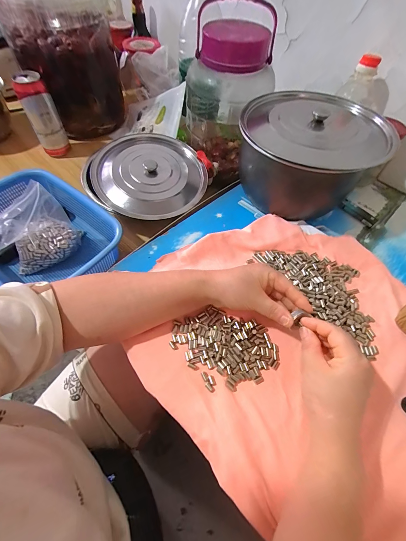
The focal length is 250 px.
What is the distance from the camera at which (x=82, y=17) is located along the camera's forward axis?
52.4cm

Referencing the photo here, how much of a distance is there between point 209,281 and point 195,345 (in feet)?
0.286

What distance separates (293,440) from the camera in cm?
27.6

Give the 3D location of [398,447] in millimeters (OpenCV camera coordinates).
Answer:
(219, 199, 279)

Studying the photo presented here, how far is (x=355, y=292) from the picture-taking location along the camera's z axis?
384 mm

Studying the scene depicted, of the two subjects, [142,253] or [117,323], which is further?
[142,253]

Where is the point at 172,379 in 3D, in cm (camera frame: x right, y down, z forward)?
(-3.7, 13.3, 30.4)

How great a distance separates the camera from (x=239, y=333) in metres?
0.329

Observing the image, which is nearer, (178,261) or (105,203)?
(178,261)

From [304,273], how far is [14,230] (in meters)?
0.481

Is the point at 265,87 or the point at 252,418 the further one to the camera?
the point at 265,87

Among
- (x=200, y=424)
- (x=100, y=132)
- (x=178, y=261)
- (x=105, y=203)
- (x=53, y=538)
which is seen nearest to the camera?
(x=53, y=538)

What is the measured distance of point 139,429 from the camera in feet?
1.431

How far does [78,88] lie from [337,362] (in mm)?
807

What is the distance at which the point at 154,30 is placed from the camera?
770mm

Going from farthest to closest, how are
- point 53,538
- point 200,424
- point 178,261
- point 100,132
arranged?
point 100,132 > point 178,261 > point 200,424 > point 53,538

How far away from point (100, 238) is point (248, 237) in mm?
299

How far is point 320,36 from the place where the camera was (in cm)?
47.9

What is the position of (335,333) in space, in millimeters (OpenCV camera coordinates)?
(138, 65, 259)

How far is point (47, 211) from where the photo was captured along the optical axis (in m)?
0.431

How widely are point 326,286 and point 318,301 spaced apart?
3.4 cm

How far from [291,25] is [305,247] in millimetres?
464

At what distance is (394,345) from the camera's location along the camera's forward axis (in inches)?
13.43
